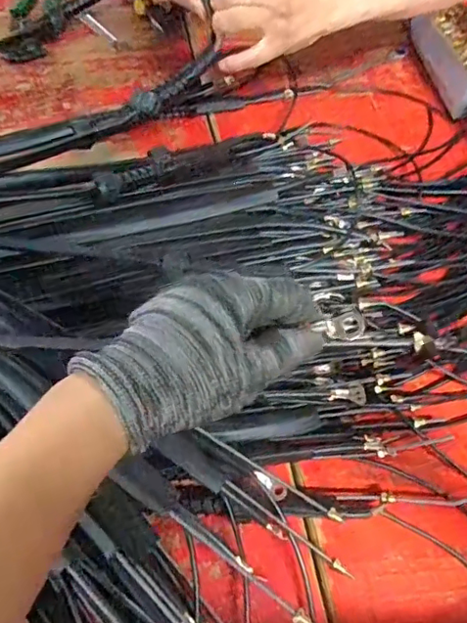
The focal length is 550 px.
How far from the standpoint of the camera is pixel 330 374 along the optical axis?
48.9 cm

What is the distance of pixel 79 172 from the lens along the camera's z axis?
55.9 centimetres

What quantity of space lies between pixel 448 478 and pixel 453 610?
10.4 centimetres

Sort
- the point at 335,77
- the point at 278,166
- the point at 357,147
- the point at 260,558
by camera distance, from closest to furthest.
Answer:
the point at 260,558 → the point at 278,166 → the point at 357,147 → the point at 335,77

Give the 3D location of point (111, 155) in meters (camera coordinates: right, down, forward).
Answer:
(-0.146, -0.186, 0.655)

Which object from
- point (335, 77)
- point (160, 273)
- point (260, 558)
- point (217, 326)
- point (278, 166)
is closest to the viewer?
point (217, 326)

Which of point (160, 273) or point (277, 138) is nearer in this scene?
point (160, 273)

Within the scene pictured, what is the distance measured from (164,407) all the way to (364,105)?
63.6 cm

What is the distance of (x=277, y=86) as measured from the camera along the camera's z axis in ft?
2.454

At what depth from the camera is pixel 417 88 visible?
78.0 cm

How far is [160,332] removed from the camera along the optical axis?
0.807 feet

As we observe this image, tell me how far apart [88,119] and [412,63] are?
0.481 m

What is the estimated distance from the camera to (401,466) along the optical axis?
0.482 m

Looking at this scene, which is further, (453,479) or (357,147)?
(357,147)

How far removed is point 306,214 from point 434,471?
0.270 metres

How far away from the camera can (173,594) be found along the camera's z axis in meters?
0.370

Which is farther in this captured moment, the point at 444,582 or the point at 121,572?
the point at 444,582

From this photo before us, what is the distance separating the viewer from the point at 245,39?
0.537 metres

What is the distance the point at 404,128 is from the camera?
2.369 ft

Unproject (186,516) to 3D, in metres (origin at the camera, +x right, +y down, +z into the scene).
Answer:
(-0.034, 0.147, 0.386)

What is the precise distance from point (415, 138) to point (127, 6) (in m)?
0.496

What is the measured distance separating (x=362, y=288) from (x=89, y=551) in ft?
1.062

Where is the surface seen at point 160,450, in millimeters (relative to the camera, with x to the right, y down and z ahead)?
(-54, 103, 401)
